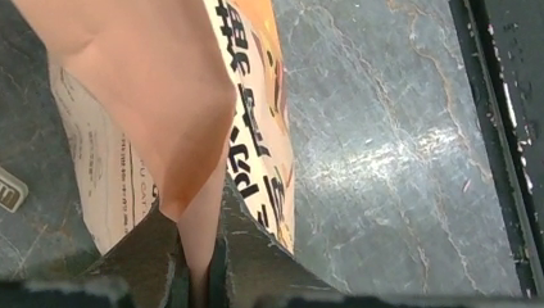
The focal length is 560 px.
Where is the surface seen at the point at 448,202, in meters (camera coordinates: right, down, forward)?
(0.122, 0.033, 0.410)

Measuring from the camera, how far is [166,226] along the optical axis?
10.1cm

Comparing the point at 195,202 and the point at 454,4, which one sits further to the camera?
the point at 454,4

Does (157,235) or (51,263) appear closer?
(157,235)

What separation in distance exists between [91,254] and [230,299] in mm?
321

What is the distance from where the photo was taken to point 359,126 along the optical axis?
0.390m

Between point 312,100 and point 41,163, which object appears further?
point 312,100

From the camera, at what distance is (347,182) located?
1.292ft

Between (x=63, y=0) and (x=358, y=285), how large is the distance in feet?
1.158

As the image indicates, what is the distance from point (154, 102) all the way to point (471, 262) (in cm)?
37.4

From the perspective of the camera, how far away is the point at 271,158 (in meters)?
0.193

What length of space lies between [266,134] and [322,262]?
22.6 cm

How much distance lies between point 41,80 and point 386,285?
0.907 feet

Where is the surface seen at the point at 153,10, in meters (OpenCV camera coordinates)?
(-0.020, -0.024, 0.088)

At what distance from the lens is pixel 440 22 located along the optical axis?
39.2 centimetres

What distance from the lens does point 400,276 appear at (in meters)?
0.410

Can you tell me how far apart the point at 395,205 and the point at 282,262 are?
32.6 centimetres

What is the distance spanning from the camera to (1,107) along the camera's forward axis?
34.3cm

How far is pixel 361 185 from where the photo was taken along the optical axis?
396 mm

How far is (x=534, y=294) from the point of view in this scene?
43.2 cm

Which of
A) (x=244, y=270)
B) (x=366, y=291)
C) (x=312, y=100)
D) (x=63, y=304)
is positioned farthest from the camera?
(x=366, y=291)

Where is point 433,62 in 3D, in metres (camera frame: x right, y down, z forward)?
(0.110, -0.064, 0.394)

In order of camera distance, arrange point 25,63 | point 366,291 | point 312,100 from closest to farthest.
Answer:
point 25,63, point 312,100, point 366,291
